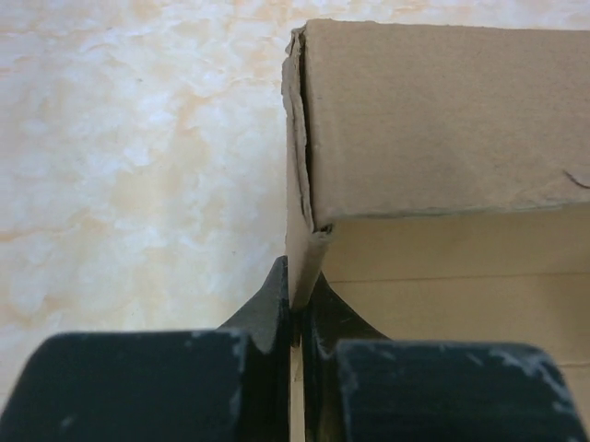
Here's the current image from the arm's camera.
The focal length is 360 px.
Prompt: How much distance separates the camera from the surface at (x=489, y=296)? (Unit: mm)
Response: 237 millimeters

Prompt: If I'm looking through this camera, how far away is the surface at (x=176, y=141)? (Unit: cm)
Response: 26.9 centimeters

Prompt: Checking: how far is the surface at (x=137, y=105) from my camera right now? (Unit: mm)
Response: 276 millimeters

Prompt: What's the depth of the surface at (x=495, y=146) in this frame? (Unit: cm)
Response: 9.3 centimeters

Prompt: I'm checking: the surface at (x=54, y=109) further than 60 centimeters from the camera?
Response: no

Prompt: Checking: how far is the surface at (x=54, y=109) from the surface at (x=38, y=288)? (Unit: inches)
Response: 5.4 inches

